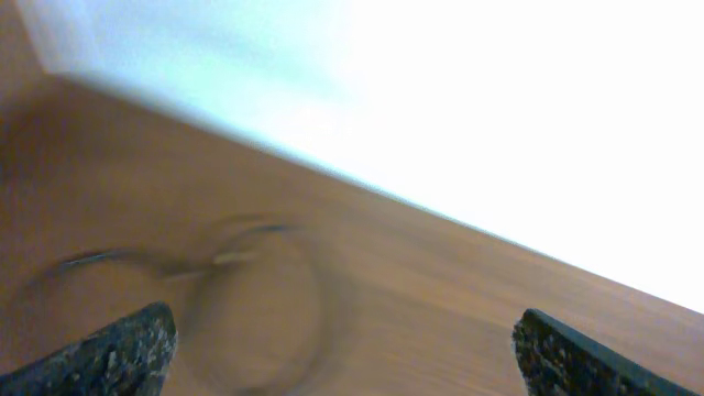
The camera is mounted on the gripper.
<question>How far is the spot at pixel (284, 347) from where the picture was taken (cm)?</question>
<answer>36.5 centimeters</answer>
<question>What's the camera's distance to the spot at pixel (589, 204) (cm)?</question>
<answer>47.8 centimeters</answer>
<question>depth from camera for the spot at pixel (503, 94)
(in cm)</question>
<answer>38.7 centimeters</answer>
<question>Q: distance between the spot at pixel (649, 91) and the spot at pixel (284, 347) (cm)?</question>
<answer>44.8 centimeters</answer>
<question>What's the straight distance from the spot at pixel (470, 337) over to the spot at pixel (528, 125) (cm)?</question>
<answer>26.2 centimeters</answer>
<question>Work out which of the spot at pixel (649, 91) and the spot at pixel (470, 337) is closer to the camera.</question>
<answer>the spot at pixel (649, 91)</answer>
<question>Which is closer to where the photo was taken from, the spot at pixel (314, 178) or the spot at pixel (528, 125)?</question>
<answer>the spot at pixel (528, 125)</answer>
